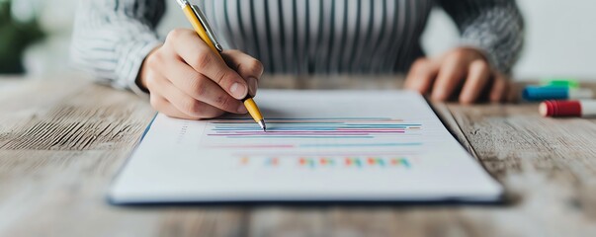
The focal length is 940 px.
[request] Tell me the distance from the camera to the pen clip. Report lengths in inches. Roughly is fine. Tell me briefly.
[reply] Roughly 27 inches from the viewpoint.
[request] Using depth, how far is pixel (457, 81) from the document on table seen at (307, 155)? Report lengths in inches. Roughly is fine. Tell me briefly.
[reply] Around 10 inches.
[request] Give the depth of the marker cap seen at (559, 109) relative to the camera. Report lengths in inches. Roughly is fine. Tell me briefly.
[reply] About 29 inches.
